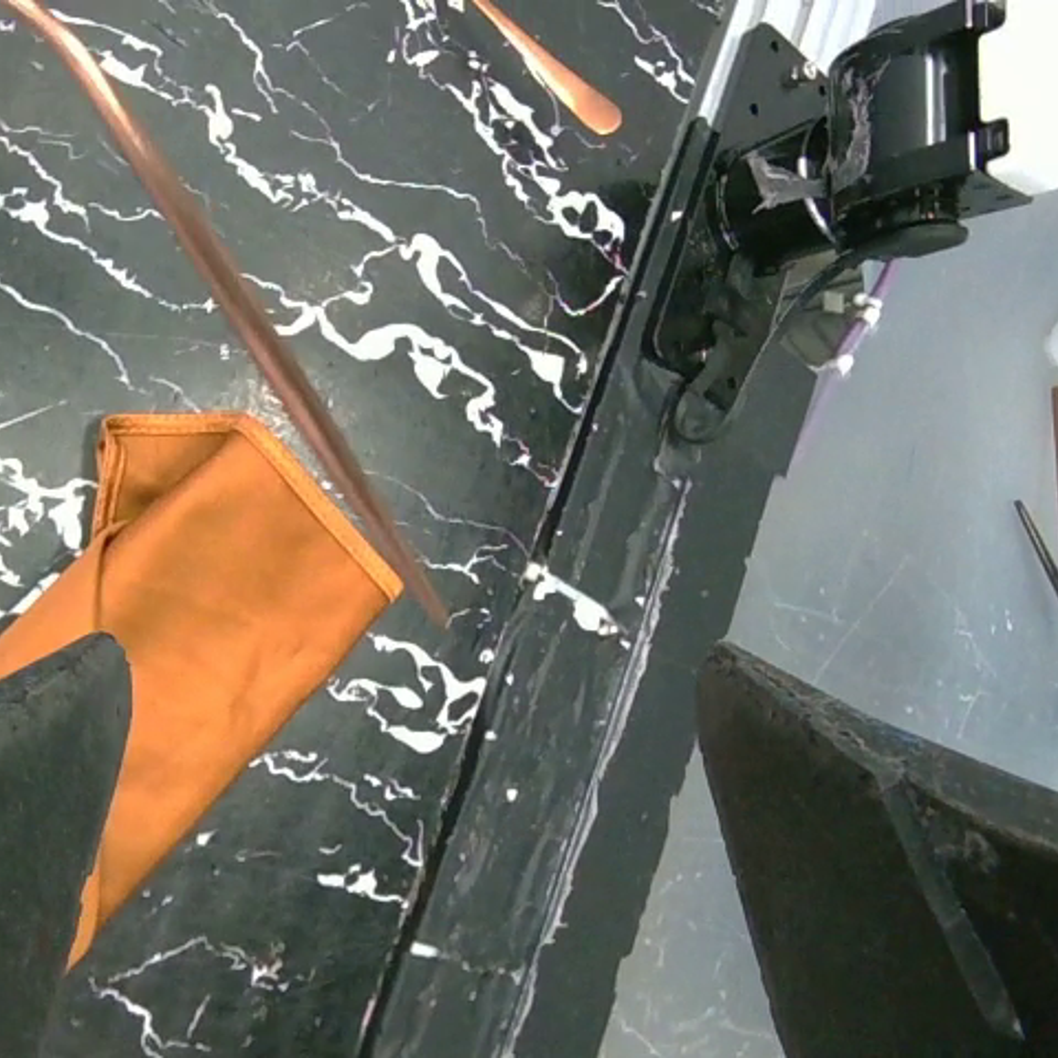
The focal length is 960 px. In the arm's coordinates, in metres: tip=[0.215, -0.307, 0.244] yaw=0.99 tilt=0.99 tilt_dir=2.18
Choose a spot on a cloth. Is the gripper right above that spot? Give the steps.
Cloth: at (230, 574)
Going straight down, the gripper lands at: (126, 595)
Gap right in the image ≈ 0.036 m
Gap up in the image ≈ 0.007 m
Image right, in the arm's axes = (cos(yaw), sin(yaw)) = (cos(0.99), sin(0.99)) = (0.549, 0.836)
Image up, in the arm's axes = (-sin(yaw), cos(yaw)) = (-0.836, 0.549)
Move = gap right × image right + gap up × image up = 0.036 × (0.549, 0.836) + 0.007 × (-0.836, 0.549) = (0.014, 0.034) m
Goal = tip + move = (0.215, -0.307) + (0.014, 0.034) = (0.229, -0.273) m
Length of the move = √(0.014² + 0.034²) = 0.037 m
Lined up (within 0.02 m)? 0.037 ≥ 0.02, so no
